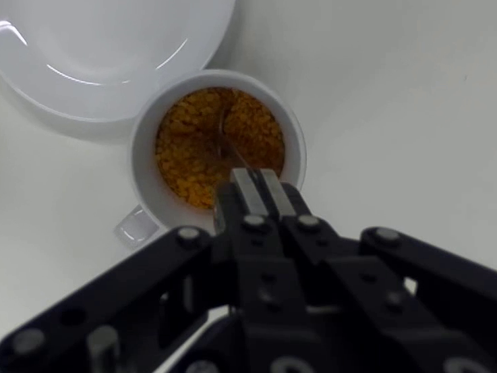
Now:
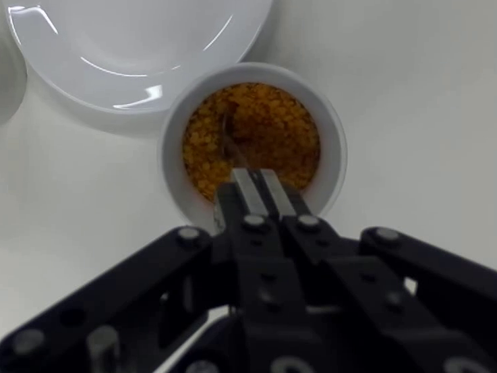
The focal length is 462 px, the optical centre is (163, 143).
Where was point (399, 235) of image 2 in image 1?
on the gripper
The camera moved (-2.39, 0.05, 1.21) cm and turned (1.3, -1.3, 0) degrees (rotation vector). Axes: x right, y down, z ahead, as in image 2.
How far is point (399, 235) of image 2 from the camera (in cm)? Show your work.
Match in image 1: it moves with the camera, so can't triangulate
Depth ≈ 12.1 cm
